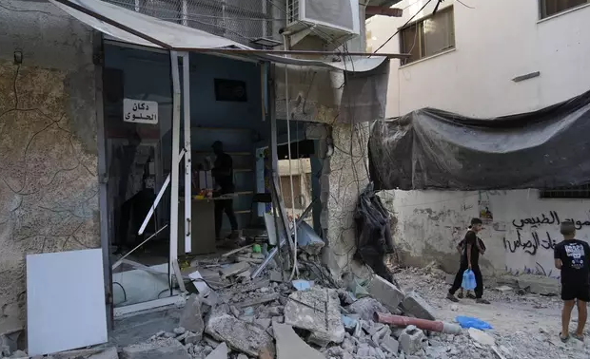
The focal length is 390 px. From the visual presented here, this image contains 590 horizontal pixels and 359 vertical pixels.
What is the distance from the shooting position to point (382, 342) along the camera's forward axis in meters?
4.29

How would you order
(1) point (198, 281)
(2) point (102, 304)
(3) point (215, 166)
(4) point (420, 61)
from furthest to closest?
(4) point (420, 61)
(3) point (215, 166)
(1) point (198, 281)
(2) point (102, 304)

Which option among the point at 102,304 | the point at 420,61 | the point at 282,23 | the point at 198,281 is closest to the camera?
the point at 102,304

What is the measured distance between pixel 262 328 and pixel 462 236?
7.14 meters

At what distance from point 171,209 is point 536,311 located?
21.3ft

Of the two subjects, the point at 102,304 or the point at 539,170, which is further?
the point at 539,170

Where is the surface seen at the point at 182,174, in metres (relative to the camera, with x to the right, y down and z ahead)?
(-1.37, -0.06, 4.72)

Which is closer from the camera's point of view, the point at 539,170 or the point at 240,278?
the point at 240,278

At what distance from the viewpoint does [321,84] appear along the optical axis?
19.2ft

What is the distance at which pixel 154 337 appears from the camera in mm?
3677

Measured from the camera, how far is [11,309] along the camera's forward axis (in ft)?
11.3

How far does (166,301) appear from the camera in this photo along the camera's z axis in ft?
14.5

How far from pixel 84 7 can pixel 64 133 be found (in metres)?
1.33

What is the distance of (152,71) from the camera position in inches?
205

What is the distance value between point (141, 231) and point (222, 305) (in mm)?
1266

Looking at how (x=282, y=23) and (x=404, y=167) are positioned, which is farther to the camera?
(x=404, y=167)

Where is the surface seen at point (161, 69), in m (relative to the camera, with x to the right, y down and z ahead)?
(-1.76, -1.44, 5.10)

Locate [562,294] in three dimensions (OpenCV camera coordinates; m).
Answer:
(3.64, 1.57, 5.30)

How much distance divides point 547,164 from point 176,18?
5674 mm

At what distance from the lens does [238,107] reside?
794 centimetres

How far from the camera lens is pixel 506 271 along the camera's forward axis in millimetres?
8628

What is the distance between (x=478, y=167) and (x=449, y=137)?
0.81 meters

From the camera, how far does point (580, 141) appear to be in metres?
5.65
